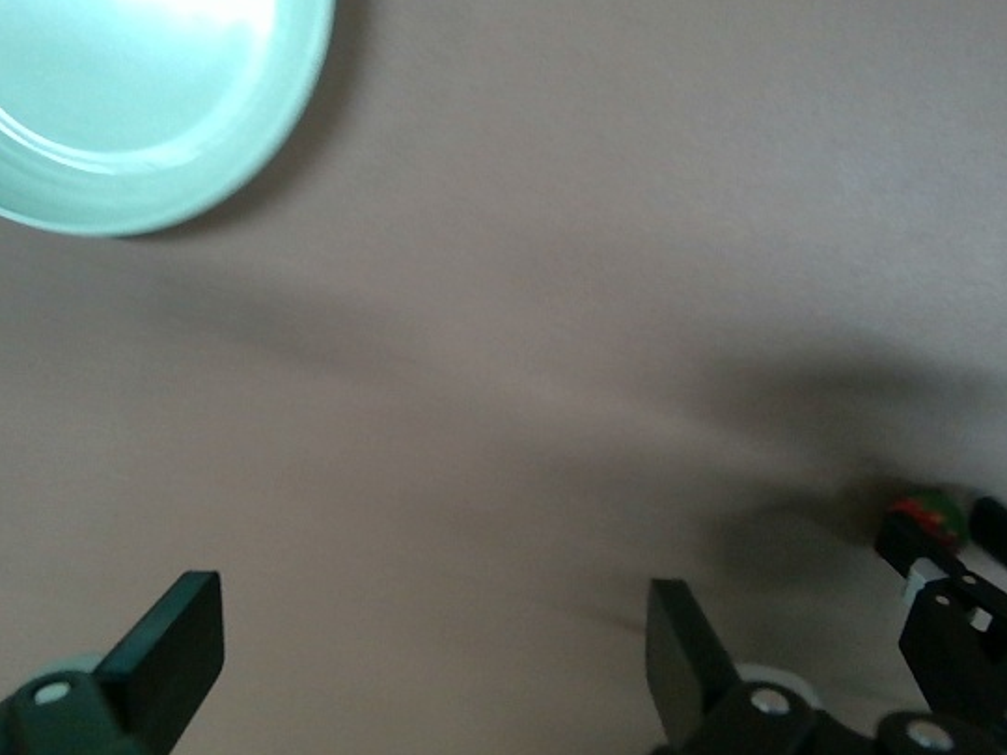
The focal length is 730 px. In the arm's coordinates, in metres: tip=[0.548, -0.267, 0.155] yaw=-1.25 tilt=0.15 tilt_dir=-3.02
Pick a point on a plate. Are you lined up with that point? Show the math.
Plate: pixel (103, 60)
Where the gripper would land: (468, 402)
Error right in the image ≈ -0.140 m
Error up in the image ≈ 0.144 m
Image right, in the arm's axes = (cos(yaw), sin(yaw)) = (cos(-1.25), sin(-1.25)) = (0.315, -0.949)
Image up, in the arm's axes = (-sin(yaw), cos(yaw)) = (0.949, 0.315)
Move = error right * image right + error up * image up = -0.140 * (0.315, -0.949) + 0.144 * (0.949, 0.315) = (0.093, 0.178) m
New position = tip + move = (0.548, -0.267) + (0.093, 0.178) = (0.641, -0.089) m
Distance to move = sqrt(0.093^2 + 0.178^2) = 0.201 m
Lined up (within 0.02 m)? 0.201 >= 0.02, so no
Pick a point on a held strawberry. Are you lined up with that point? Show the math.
Held strawberry: pixel (927, 513)
Where the gripper would land: (468, 402)
Error right in the image ≈ 0.195 m
Error up in the image ≈ -0.045 m
Image right, in the arm's axes = (cos(yaw), sin(yaw)) = (cos(-1.25), sin(-1.25)) = (0.315, -0.949)
Image up, in the arm's axes = (-sin(yaw), cos(yaw)) = (0.949, 0.315)
Move = error right * image right + error up * image up = 0.195 * (0.315, -0.949) + (-0.045) * (0.949, 0.315) = (0.019, -0.199) m
New position = tip + move = (0.548, -0.267) + (0.019, -0.199) = (0.567, -0.466) m
Distance to move = sqrt(0.019^2 + (-0.199)^2) = 0.200 m
Lined up (within 0.02 m)? 0.200 >= 0.02, so no
